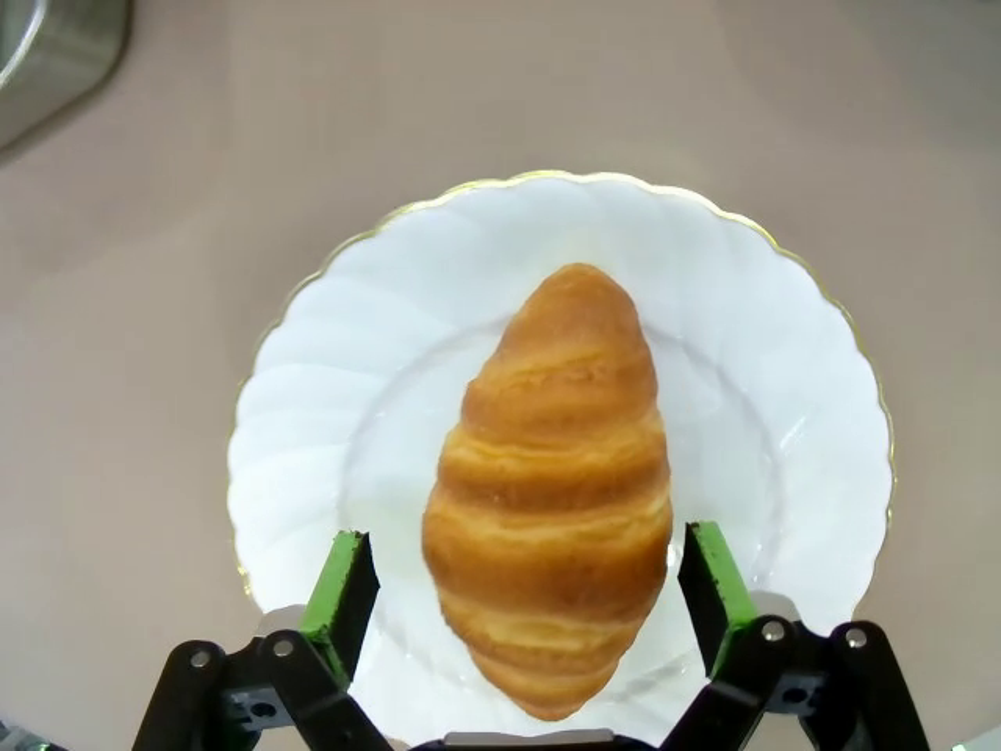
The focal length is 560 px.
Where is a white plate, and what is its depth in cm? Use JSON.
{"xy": [315, 393], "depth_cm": 16.6}
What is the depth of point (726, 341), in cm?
14.9
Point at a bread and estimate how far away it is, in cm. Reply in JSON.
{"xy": [548, 471], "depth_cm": 13.3}
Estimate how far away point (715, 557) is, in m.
0.116
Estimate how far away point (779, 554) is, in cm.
16.5
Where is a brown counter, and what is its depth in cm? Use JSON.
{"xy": [143, 235], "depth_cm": 17.2}
